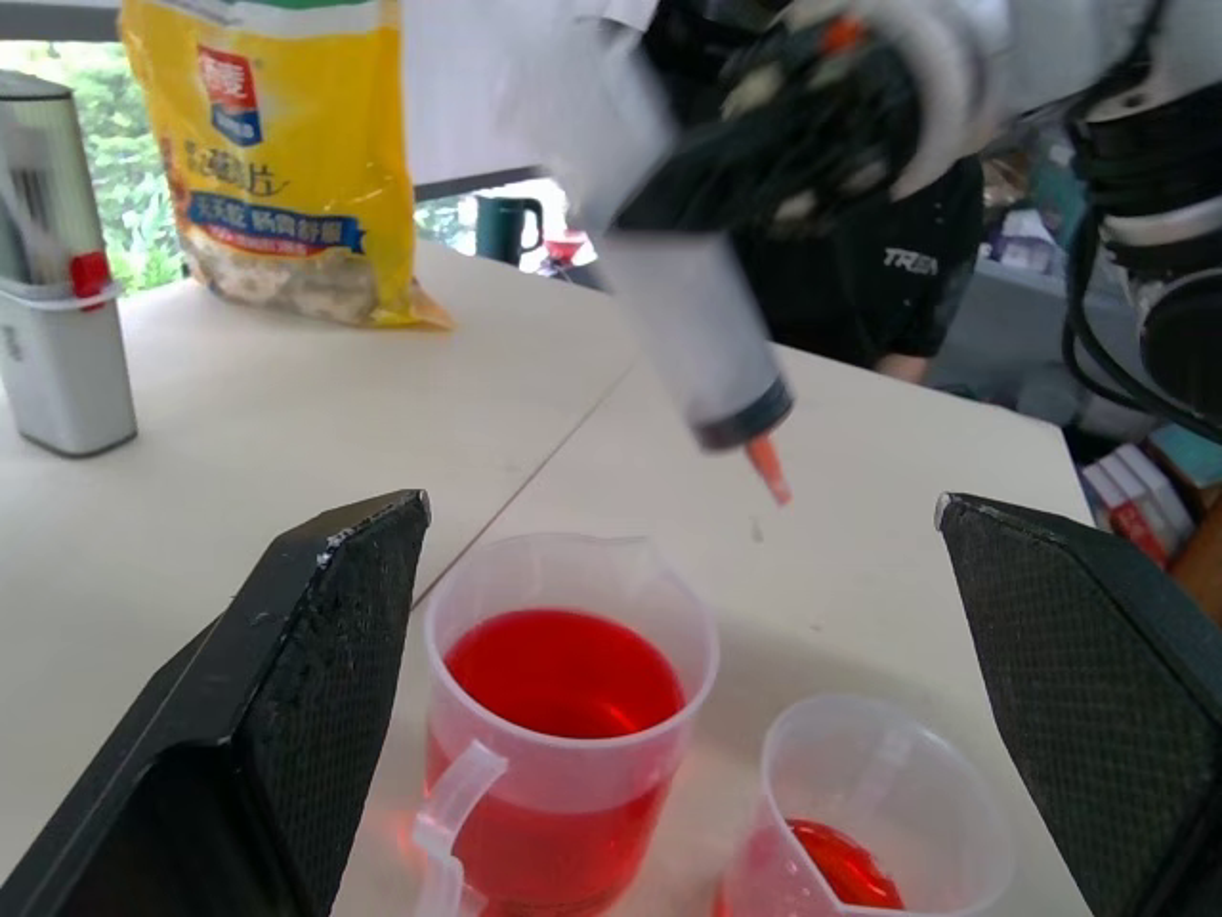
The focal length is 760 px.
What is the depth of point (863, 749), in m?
0.260
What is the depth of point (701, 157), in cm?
20.8
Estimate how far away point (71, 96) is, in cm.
35.1
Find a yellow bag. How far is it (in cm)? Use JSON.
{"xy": [273, 104], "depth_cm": 49.2}
